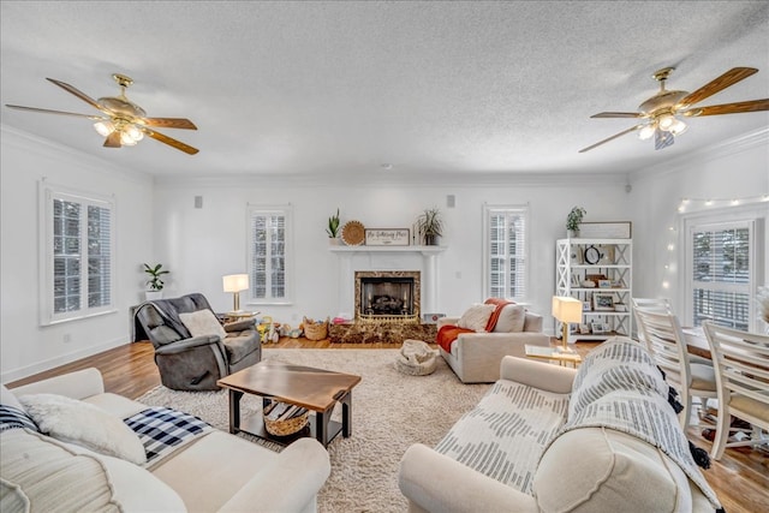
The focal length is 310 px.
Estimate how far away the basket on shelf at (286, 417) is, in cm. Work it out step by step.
Opposite edges: (263, 419), (308, 419)
Physical size ≈ 31.6 cm
Size in pixels = 308 - 263 = 45 px
Distance = focal length · physical size / size in pixels = 310 · 31.6 / 45 = 217.7 cm
